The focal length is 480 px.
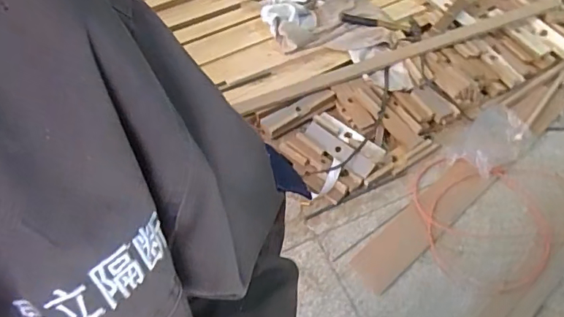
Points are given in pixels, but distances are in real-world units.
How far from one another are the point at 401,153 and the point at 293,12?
784 millimetres

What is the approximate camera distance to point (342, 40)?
203.4 cm

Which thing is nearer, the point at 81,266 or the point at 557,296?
the point at 81,266

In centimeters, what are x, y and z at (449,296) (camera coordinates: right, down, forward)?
(51.5, 42.5, 147.6)

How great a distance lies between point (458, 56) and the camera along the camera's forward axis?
6.371 feet

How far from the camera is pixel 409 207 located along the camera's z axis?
5.389ft

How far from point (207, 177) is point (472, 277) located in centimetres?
145.3

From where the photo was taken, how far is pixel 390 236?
5.259ft

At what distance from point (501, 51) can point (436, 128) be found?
0.512 metres

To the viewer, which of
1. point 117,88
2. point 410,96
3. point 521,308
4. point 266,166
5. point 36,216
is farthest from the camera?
point 410,96

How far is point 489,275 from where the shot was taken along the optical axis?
1.500 m

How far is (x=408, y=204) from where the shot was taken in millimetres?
1652

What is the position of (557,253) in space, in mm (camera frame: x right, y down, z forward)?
(884, 304, 1544)

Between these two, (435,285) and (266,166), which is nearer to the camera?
(266,166)

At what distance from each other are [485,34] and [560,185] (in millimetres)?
701

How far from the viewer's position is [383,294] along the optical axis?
150.2 centimetres

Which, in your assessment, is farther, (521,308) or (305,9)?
(305,9)

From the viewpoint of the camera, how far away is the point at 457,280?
150.4 cm

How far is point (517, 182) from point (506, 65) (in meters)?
0.505

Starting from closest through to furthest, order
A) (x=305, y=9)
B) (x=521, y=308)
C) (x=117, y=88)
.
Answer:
(x=117, y=88) < (x=521, y=308) < (x=305, y=9)

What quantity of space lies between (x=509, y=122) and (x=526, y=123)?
0.181ft

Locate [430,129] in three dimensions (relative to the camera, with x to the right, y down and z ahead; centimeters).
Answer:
(55.4, -10.8, 179.0)

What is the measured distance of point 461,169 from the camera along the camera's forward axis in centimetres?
168.9
